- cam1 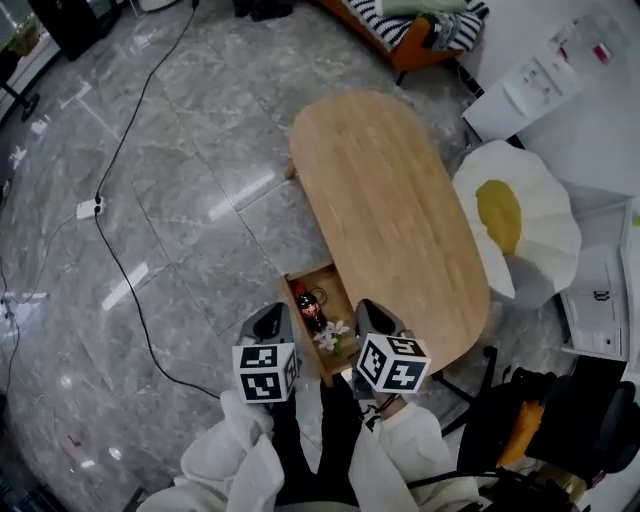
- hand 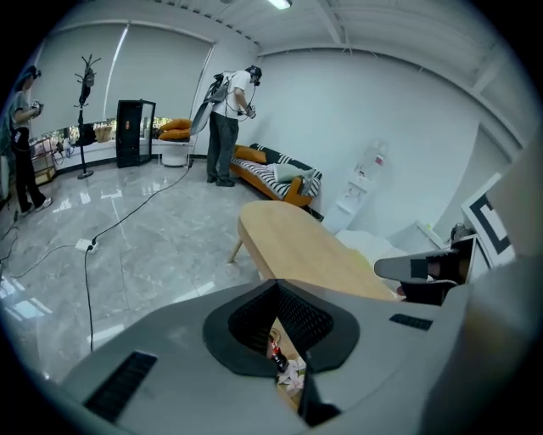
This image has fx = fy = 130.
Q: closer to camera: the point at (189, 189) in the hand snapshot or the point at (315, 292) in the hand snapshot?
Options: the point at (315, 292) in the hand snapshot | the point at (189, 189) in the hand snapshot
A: the point at (315, 292) in the hand snapshot
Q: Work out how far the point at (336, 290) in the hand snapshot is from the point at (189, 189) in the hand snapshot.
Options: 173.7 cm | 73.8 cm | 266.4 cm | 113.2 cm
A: 173.7 cm
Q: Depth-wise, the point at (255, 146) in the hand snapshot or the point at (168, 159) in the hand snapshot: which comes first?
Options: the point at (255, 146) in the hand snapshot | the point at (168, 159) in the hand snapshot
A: the point at (168, 159) in the hand snapshot
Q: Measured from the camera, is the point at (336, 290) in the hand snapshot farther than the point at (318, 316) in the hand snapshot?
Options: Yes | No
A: Yes
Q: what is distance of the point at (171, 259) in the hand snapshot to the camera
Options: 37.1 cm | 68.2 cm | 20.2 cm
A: 68.2 cm
